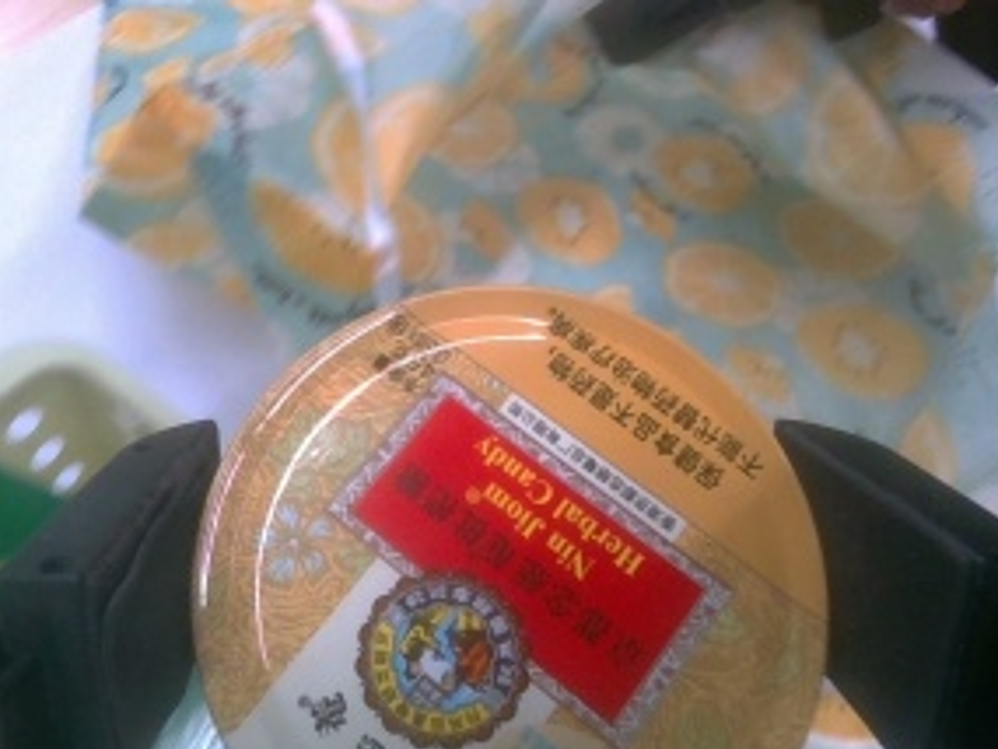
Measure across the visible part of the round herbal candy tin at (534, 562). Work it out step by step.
Physical size ~ 5.8 cm
Edge pixels: (200, 566), (816, 559)
Apparent size = sqrt((816 - 200)**2 + (566 - 559)**2) = 616 px
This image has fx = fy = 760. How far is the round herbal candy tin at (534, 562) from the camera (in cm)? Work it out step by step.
Depth = focal length * physical size / apparent size = 760 * 5.8 / 616 = 7.2 cm
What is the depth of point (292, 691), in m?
0.068
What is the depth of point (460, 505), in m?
0.072
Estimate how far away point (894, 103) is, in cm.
24.6
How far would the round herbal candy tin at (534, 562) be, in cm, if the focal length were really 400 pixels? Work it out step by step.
Depth = focal length * physical size / apparent size = 400 * 5.8 / 616 = 3.8 cm
